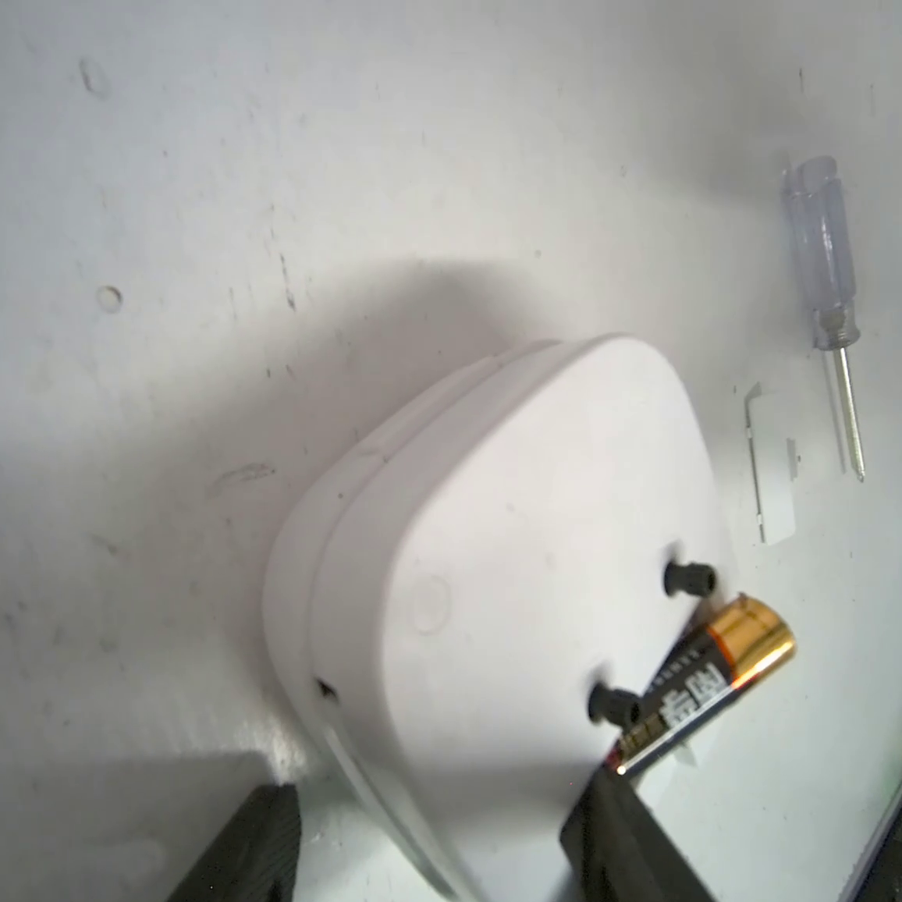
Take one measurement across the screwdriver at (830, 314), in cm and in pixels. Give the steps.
Actual span ≈ 13.4 cm
Opposite edges: (809, 160), (849, 452)
Span in pixels = √((849 − 809)² + (452 − 160)²) = 295 px
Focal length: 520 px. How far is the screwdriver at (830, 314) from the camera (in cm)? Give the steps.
Depth = focal length × actual span / span in pixels = 520 × 13.4 / 295 = 23.6 cm
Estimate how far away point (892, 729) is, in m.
0.328
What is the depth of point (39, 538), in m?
0.076
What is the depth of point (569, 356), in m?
0.087
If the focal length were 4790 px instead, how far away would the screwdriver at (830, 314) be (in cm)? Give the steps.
Depth = focal length × actual span / span in pixels = 4790 × 13.4 / 295 = 217.6 cm
